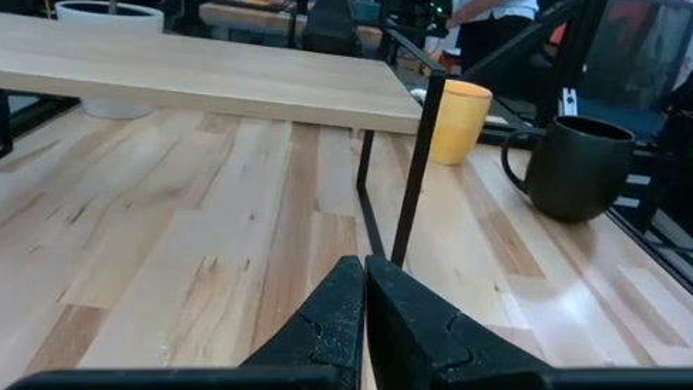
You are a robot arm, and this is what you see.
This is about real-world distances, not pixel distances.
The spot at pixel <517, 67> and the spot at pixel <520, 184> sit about 31.7 cm from each other.
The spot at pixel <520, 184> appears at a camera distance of 61.3 cm.
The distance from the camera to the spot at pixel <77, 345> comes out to 28.1 cm.
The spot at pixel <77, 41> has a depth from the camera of 37.7 cm.
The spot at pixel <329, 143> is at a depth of 65.9 cm.
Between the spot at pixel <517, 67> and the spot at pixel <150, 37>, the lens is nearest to the spot at pixel <150, 37>.
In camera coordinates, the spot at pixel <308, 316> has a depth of 7.3 cm.
